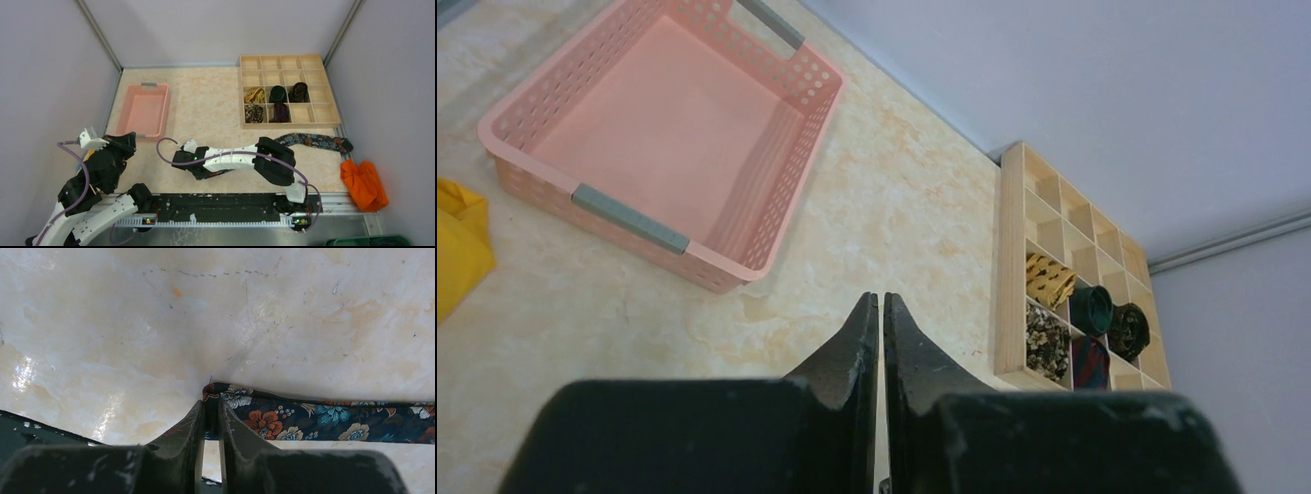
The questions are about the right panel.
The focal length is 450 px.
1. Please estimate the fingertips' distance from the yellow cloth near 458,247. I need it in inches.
Something like 11.7in.
